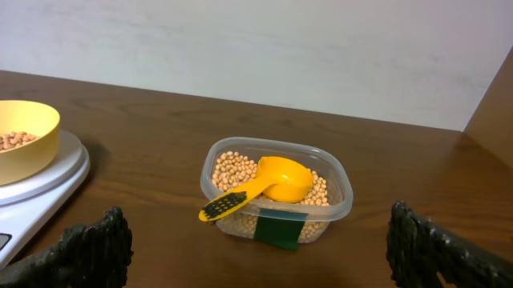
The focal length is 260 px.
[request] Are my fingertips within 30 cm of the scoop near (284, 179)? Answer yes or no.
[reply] Yes
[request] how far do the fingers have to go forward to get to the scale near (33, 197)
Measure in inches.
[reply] 5.8 in
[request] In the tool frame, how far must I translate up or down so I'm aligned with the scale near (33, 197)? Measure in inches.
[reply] Down 3.6 in
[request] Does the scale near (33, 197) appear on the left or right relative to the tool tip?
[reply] Left
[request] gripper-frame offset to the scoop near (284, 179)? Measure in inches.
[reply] Right 1.2 in, then down 3.3 in, then forward 6.7 in
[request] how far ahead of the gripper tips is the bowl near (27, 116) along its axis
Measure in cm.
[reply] 22.1 cm
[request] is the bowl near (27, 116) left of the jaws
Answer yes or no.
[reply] Yes
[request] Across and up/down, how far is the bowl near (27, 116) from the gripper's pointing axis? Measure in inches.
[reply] Left 10.8 in, then down 1.1 in
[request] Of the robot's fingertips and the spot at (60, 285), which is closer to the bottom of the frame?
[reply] The spot at (60, 285)
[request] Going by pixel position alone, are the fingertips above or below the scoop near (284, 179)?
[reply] Below
